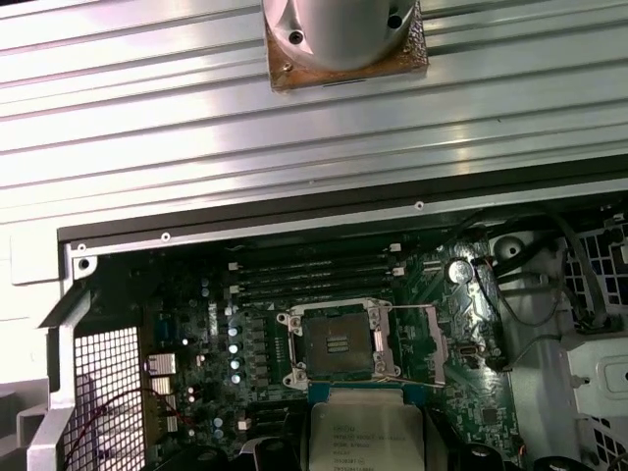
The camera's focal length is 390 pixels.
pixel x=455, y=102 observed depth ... 384 millimeters
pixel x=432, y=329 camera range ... 339 millimeters
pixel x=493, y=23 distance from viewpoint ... 389 millimeters
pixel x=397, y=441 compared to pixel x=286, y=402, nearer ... pixel x=397, y=441
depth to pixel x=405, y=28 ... 368 millimeters
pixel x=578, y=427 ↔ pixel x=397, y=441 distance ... 282 millimeters
